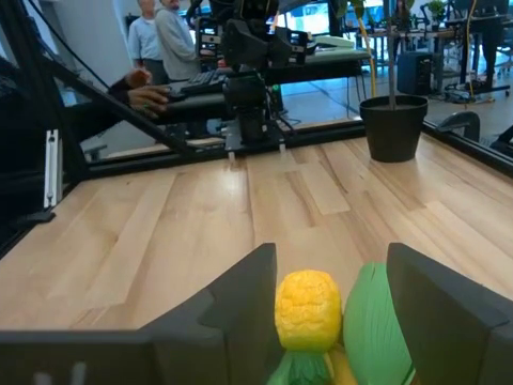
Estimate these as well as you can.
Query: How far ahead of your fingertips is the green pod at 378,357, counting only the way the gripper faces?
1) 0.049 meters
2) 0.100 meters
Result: 1)
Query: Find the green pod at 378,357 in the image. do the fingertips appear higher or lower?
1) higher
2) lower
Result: 1)
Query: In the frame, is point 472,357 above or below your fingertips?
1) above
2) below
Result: 2)
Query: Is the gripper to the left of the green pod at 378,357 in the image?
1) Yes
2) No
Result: 1)
